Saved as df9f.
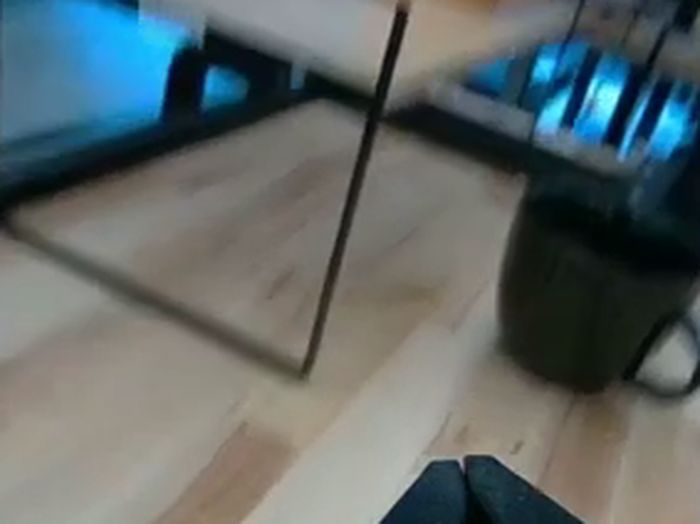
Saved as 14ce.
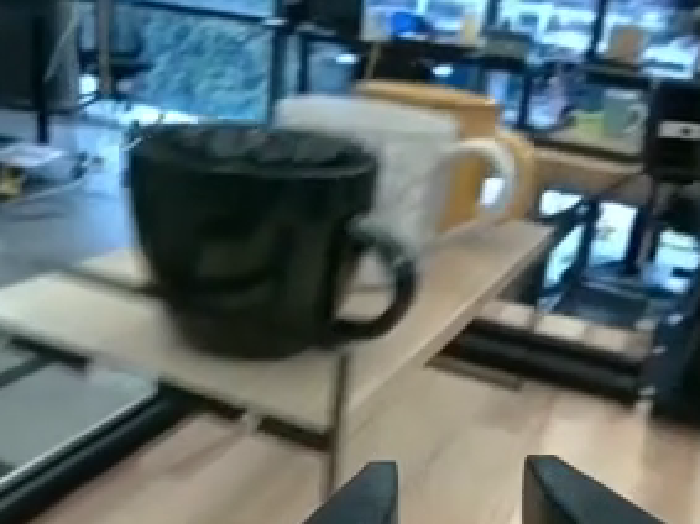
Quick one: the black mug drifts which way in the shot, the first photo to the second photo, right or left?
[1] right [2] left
2
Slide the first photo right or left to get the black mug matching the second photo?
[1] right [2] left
2
